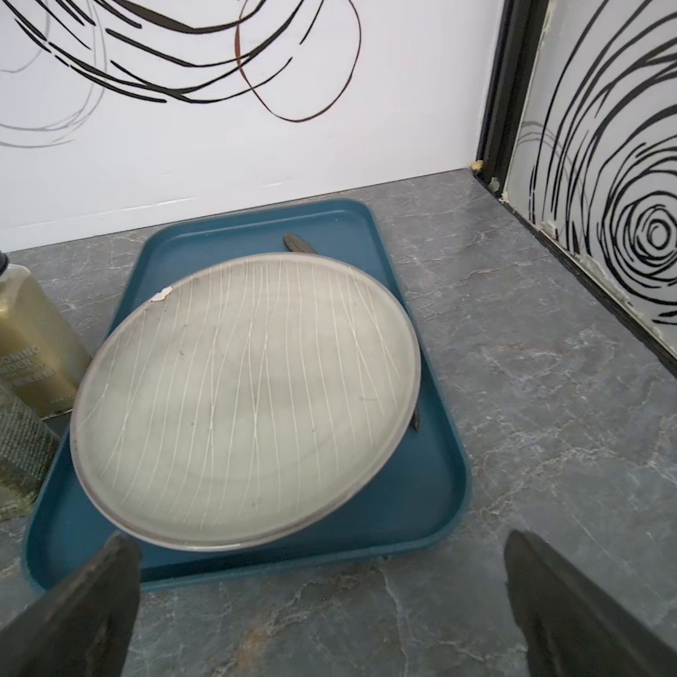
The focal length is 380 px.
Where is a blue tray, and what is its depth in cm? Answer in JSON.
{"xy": [407, 509], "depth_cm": 18.5}
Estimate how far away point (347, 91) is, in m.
0.40
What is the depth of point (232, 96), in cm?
38.6
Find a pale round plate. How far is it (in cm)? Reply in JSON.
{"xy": [245, 403], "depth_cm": 22.8}
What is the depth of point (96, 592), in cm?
7.8
